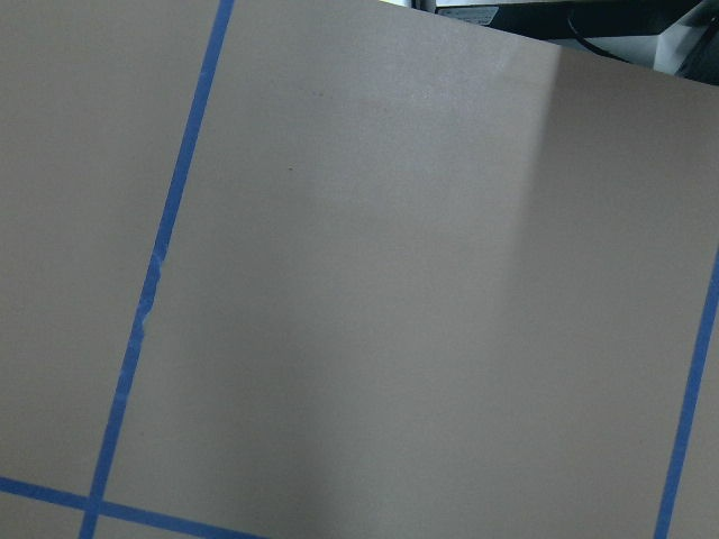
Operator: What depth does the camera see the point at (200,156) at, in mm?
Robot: 375
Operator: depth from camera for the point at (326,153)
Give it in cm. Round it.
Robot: 38
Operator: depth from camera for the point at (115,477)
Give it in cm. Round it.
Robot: 36
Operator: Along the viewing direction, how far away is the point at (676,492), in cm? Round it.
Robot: 38
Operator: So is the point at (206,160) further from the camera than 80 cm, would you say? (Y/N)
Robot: N.
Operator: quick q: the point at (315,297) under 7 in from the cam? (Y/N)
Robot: N.
